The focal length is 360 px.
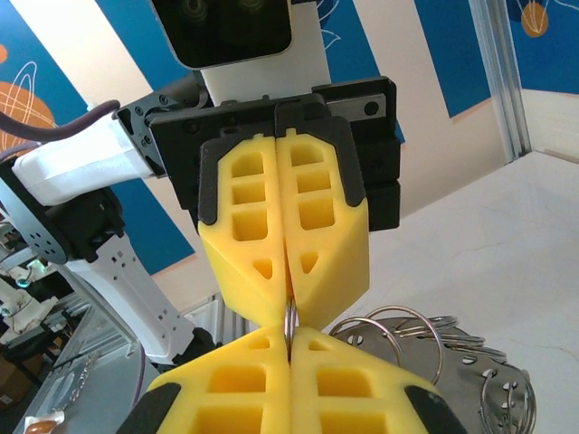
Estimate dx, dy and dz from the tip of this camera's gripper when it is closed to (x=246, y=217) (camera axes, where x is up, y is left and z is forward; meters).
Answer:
(0.033, 0.013, 0.011)

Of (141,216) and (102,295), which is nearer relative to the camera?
(102,295)

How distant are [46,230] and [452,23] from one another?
30.50 inches

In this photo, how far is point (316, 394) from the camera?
61mm

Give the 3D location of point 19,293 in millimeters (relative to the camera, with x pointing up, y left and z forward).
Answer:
(-274, 962, 1262)

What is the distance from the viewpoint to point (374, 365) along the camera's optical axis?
0.229 ft

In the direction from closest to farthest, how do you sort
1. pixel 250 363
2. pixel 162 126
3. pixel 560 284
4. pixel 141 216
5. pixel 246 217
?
pixel 250 363, pixel 246 217, pixel 162 126, pixel 560 284, pixel 141 216

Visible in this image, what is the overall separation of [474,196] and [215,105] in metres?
0.71

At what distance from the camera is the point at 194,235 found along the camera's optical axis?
0.80 m

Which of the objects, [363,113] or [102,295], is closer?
[363,113]

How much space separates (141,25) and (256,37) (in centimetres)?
63.7

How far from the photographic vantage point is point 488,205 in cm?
68.2

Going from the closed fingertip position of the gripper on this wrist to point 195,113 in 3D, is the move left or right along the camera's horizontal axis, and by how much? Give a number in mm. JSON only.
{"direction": "left", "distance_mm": 38}

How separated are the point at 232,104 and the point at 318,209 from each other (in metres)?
0.07

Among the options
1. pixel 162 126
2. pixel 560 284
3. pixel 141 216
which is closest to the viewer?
pixel 162 126

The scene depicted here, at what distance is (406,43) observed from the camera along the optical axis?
701 mm

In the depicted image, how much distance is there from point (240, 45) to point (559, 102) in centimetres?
76.3

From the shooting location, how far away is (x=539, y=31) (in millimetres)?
620

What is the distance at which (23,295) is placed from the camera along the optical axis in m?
1.27

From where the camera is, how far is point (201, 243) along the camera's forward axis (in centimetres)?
81.5

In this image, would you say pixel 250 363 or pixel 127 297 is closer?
pixel 250 363

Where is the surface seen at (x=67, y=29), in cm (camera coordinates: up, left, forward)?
(33.1, 38.9, 62.1)

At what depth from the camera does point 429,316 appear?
538 millimetres

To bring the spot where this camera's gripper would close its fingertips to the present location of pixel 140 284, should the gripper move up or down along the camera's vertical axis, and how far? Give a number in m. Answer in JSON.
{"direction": "down", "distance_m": 0.055}

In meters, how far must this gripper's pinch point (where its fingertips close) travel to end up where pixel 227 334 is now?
0.68

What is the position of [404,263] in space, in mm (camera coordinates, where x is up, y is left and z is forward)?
(-87, -218, 660)

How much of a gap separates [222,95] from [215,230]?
0.238 ft
